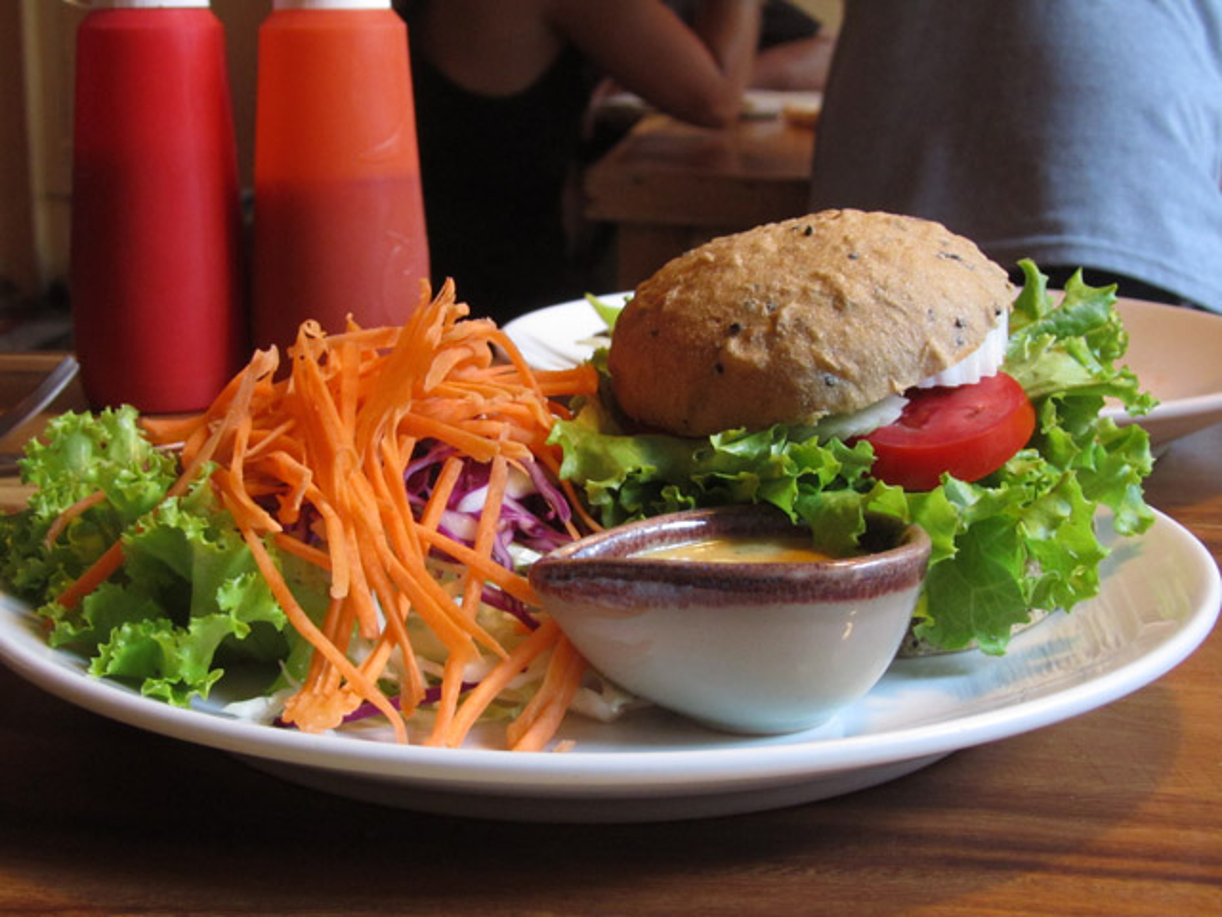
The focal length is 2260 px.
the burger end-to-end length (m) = 0.138
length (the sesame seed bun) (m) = 0.100
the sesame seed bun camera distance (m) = 0.549
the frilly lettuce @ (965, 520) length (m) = 0.141
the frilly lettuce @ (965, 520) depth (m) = 0.534
